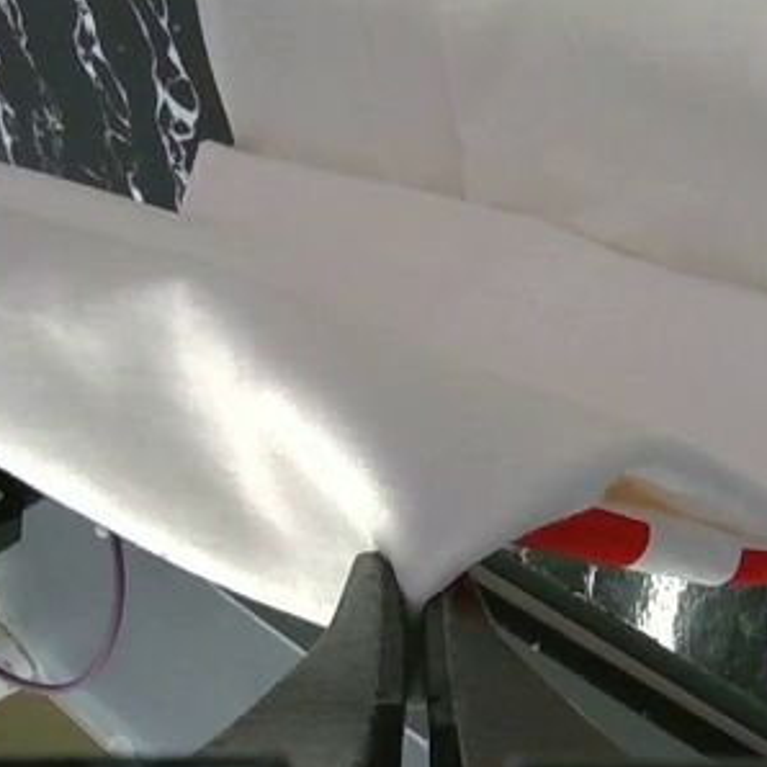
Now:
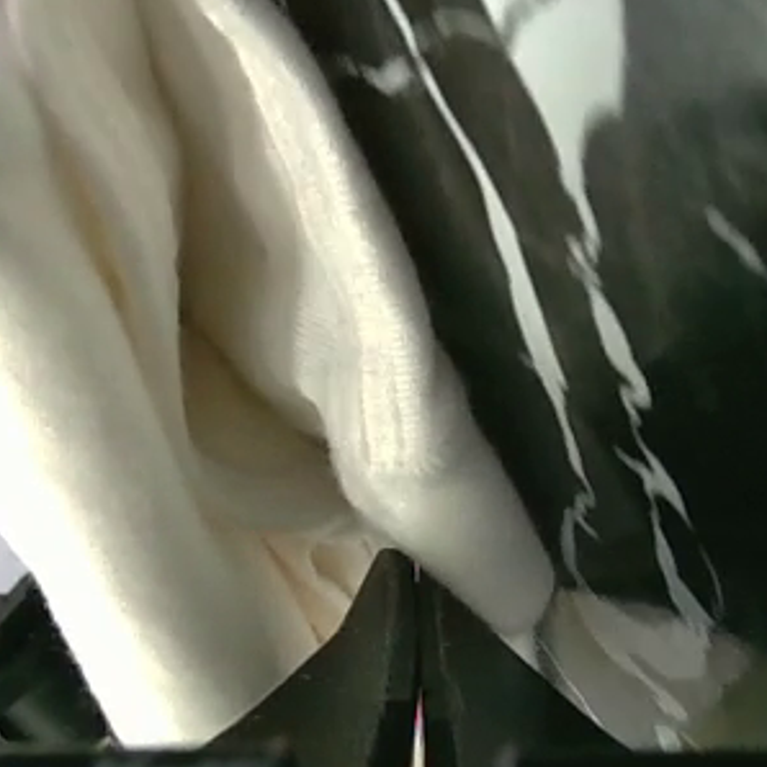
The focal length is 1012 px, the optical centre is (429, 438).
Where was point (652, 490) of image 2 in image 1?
out of view
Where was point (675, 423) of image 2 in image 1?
out of view
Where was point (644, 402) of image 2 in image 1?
out of view
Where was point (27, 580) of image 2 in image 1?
out of view
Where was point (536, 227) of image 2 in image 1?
out of view
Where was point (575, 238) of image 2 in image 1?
out of view
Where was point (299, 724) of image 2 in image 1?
on the gripper
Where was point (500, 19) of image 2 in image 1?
out of view
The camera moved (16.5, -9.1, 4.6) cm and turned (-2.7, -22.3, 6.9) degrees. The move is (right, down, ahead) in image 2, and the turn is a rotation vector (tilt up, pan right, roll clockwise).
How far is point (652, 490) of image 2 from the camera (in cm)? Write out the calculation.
Match in image 1: out of view, so can't triangulate
Depth ~ 8.1 cm
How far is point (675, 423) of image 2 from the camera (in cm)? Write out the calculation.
Match in image 1: out of view, so can't triangulate
Depth ~ 7.2 cm
